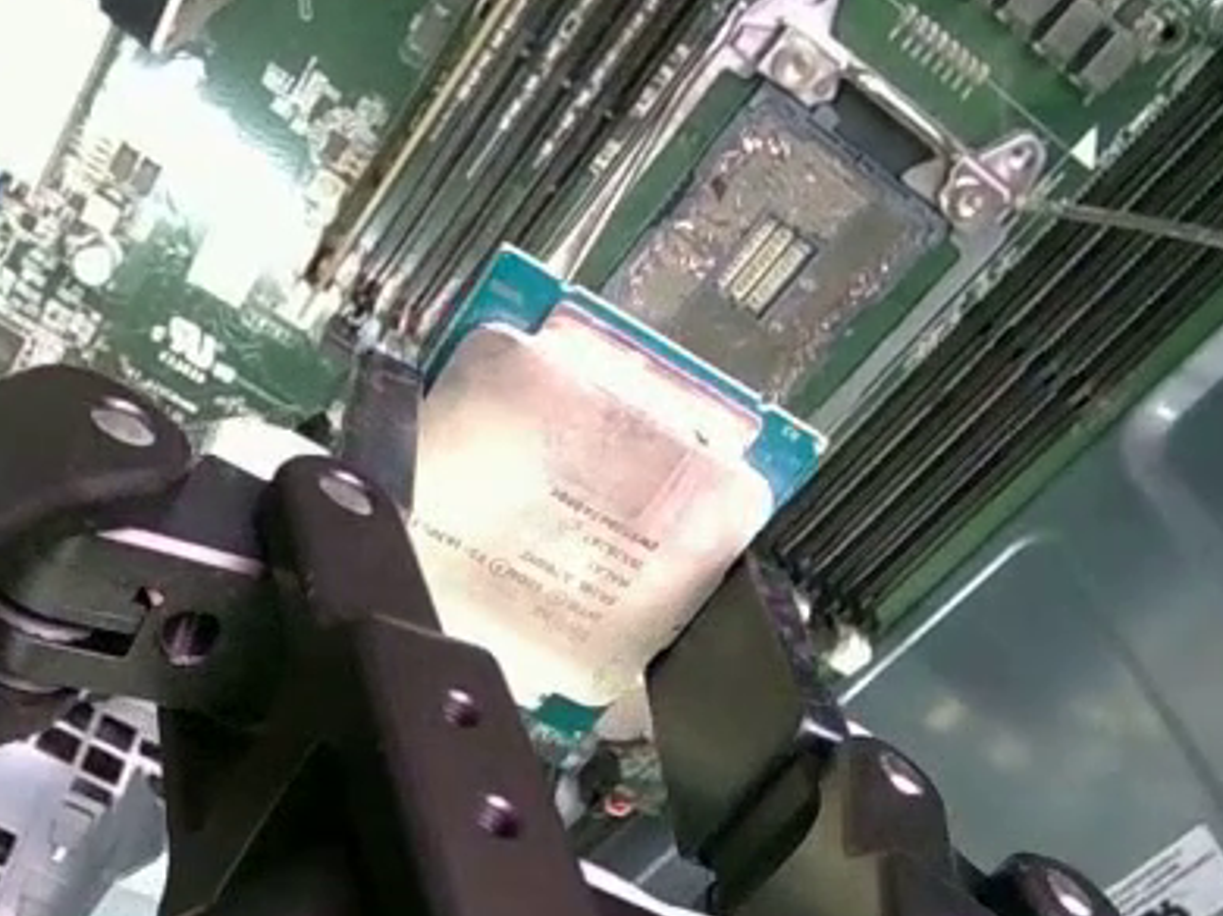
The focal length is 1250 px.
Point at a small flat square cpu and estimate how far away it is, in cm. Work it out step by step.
Position in the image: (600, 516)
Endpoints: (418, 404), (710, 593)
Size in the image = √((710 - 418)² + (593 - 404)²) = 348 px
Actual size ≈ 4.4 cm
Distance from the camera = focal length · actual size / size in the image = 1250 · 4.4 / 348 = 15.8 cm
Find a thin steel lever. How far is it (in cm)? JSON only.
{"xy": [1177, 230], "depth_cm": 25.2}
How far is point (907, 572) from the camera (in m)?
0.305
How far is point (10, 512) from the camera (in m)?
0.090
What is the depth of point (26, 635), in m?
0.101
